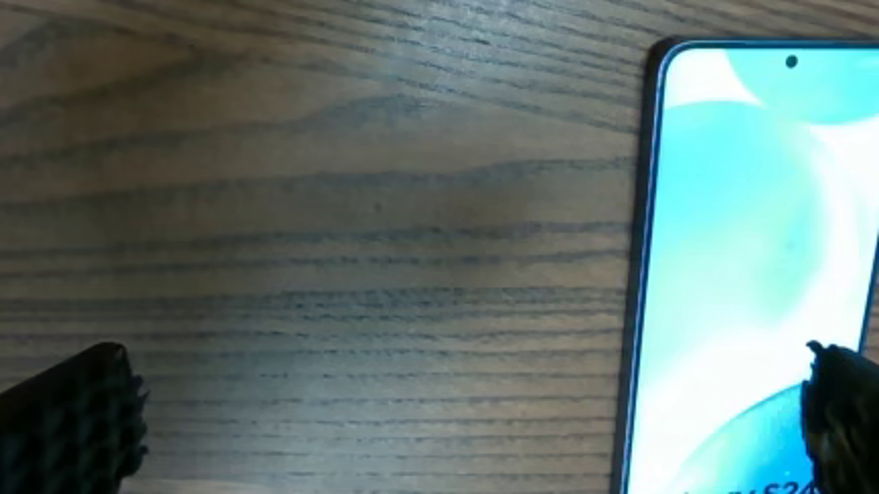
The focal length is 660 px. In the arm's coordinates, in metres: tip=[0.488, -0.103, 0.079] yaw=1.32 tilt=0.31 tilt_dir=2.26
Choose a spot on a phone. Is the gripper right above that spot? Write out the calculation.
Phone: at (770, 112)
Spot straight below the gripper: (394, 214)
Offset right in the picture ≈ 0.099 m
Offset up in the picture ≈ 0.028 m
Picture right, in the arm's axes = (cos(yaw), sin(yaw)) = (cos(1.32), sin(1.32)) = (0.248, 0.969)
Picture up, in the arm's axes = (-sin(yaw), cos(yaw)) = (-0.969, 0.248)
Move = offset right × picture right + offset up × picture up = 0.099 × (0.248, 0.969) + 0.028 × (-0.969, 0.248) = (-0.003, 0.103) m
New position = tip + move = (0.488, -0.103) + (-0.003, 0.103) = (0.485, 0.000) m
Distance to move = √((-0.003)² + 0.103²) = 0.103 m
Lined up (within 0.02 m)? 0.103 ≥ 0.02, so no
